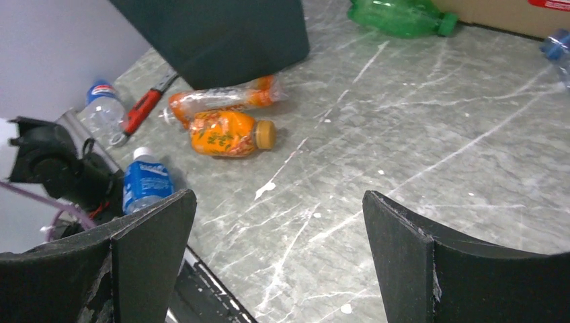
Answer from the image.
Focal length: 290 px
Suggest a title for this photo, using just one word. Clutter
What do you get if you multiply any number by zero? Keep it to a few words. Always zero
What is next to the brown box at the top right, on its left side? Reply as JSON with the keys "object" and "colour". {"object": "bottle", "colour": "green"}
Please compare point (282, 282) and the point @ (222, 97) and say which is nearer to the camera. point (282, 282)
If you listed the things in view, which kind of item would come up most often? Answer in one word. Bottles
